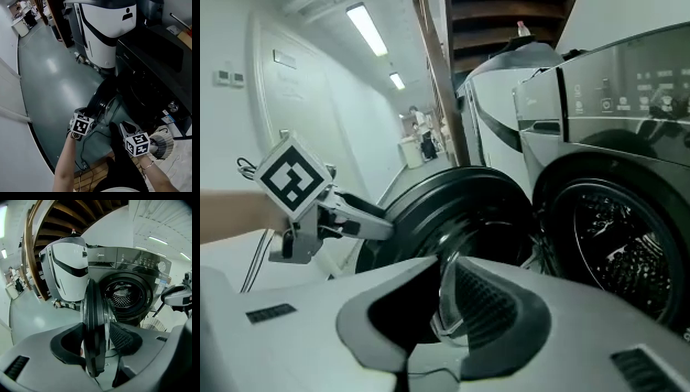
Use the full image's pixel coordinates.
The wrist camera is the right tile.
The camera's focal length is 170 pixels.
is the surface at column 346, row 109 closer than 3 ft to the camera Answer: no
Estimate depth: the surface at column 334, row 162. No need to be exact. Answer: In this image, the depth of the surface at column 334, row 162 is roughly 5 ft.
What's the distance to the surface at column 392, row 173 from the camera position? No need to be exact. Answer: As far as I can tell, the surface at column 392, row 173 is 12 ft from the camera.
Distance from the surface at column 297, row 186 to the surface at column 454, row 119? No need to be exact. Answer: The surface at column 454, row 119 and the surface at column 297, row 186 are 6 ft apart.
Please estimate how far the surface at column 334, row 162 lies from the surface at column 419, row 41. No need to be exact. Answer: Between the surface at column 334, row 162 and the surface at column 419, row 41, the distance is 10 ft.
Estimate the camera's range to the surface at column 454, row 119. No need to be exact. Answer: Along the camera's viewing axis, the surface at column 454, row 119 is 5 ft out.
